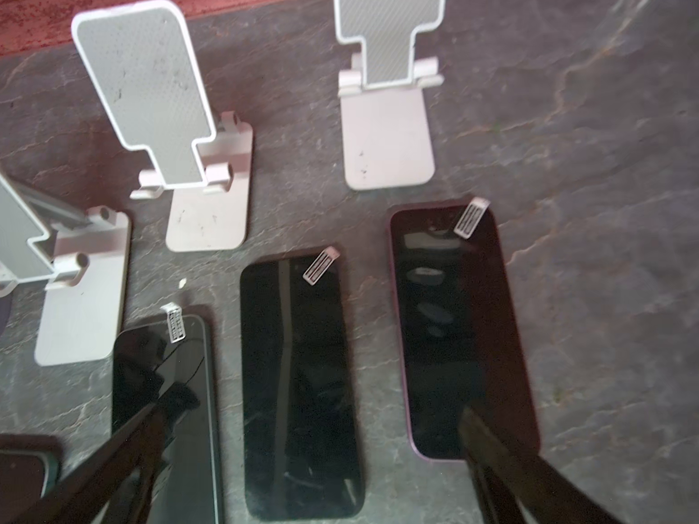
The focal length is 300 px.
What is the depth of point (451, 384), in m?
0.181
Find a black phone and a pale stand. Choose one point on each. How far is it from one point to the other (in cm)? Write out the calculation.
Black phone: at (301, 463), depth ≈ 18.2 cm
Pale stand: at (133, 44), depth ≈ 16.5 cm
Offset in the image plane ≈ 24.2 cm
Depth offset = 18.2 - 16.5 = 1.7 cm
Distance = √(offset in the image plane² + depth offset²) = √(24.2² + 1.7²) = 24.3 cm
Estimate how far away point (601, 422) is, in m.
0.171
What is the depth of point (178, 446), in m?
0.194
